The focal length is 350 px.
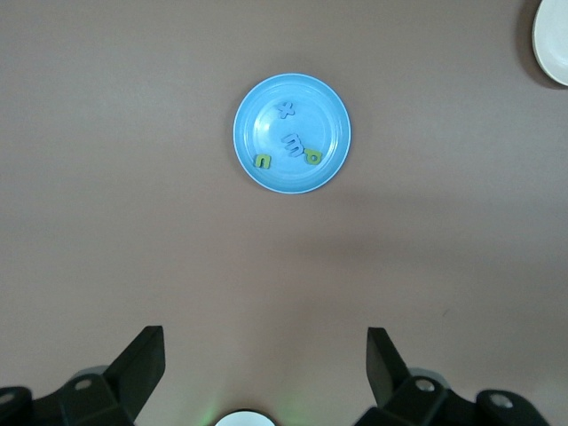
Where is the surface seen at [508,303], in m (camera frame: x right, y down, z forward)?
(0.453, 0.177, 0.698)

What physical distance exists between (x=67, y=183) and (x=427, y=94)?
25.74 inches

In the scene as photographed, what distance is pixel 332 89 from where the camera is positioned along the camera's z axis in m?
0.593

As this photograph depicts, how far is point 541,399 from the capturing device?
2.461ft

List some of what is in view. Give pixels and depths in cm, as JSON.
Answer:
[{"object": "cream plate", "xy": [552, 40], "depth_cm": 57.5}]

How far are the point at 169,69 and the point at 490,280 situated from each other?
0.720 metres

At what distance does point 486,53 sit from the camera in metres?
0.594

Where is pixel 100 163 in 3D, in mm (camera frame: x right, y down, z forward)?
(-326, -93, 599)

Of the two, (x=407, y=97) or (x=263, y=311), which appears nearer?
(x=407, y=97)

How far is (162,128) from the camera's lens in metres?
0.591

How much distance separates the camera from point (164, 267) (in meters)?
0.644

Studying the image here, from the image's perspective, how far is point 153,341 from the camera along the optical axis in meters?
0.139

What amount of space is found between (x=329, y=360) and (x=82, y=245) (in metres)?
0.528

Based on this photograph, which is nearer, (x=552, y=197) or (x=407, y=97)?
(x=407, y=97)

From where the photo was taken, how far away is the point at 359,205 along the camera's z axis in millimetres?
639

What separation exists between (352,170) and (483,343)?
1.524 feet

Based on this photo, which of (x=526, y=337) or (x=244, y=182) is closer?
(x=244, y=182)

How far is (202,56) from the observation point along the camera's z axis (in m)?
0.571
